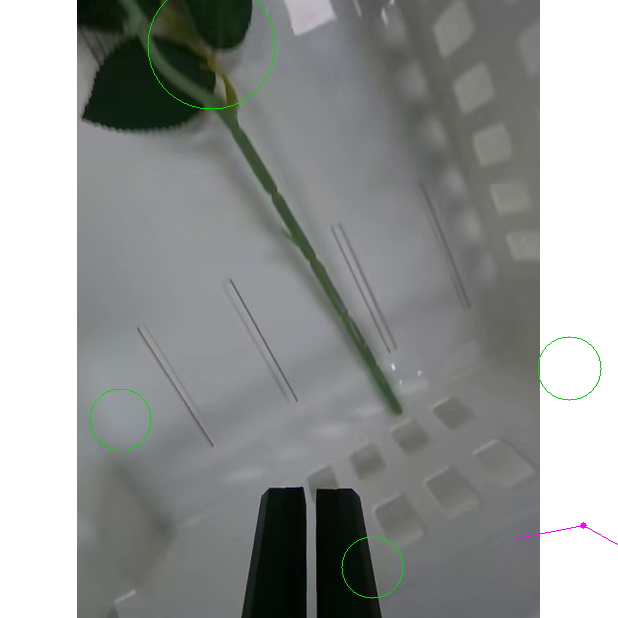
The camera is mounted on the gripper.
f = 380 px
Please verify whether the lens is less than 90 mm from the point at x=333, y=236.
no

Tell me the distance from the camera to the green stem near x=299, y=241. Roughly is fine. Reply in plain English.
184 mm, roughly.

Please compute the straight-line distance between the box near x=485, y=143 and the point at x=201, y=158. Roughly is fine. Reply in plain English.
About 129 mm.

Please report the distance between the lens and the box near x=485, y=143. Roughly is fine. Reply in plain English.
Somewhere near 172 mm.

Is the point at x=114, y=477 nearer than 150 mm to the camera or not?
no

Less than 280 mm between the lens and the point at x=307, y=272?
yes

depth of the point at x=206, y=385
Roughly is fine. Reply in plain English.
Maybe 197 mm.

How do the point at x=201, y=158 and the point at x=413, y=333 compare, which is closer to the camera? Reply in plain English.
The point at x=201, y=158 is closest.

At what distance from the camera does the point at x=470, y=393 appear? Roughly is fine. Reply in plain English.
Its depth is about 207 mm.

